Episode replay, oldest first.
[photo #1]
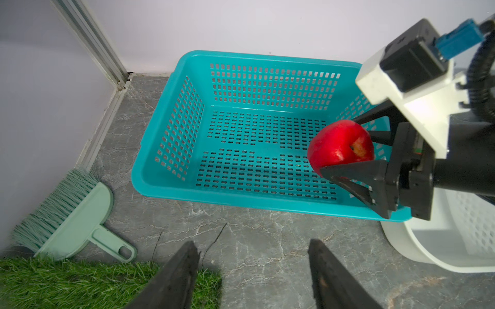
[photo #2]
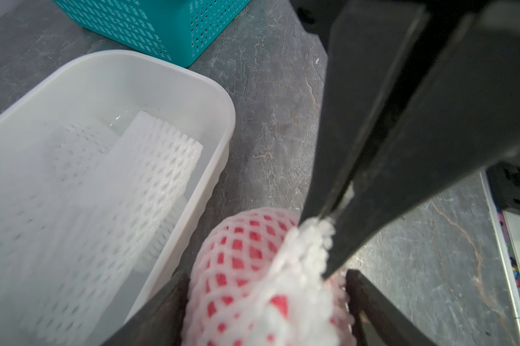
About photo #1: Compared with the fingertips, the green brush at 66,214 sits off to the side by 299 millimeters to the left.
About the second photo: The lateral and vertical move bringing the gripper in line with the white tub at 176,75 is 85 millimeters to the left and 80 millimeters up.
